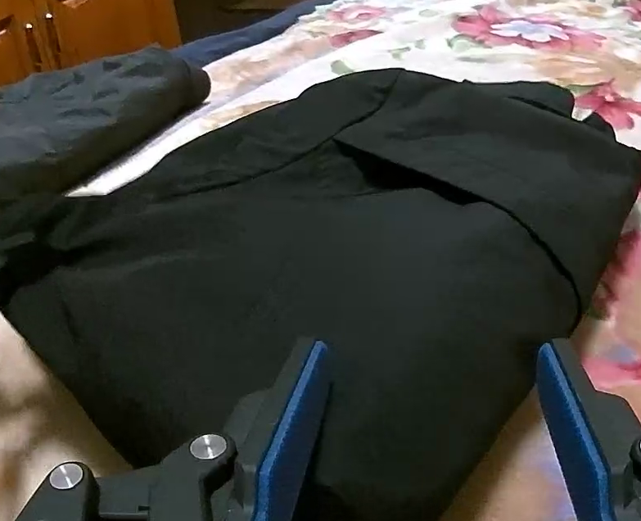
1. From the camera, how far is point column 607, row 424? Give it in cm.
It's about 7.9 cm away.
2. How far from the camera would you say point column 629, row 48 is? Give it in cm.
That's 49.2 cm.
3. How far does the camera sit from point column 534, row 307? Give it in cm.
The depth is 16.9 cm.
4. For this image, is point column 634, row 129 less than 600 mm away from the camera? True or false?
true
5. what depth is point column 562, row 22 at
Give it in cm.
59.4 cm.
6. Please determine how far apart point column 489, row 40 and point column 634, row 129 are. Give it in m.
roughly 0.255 m
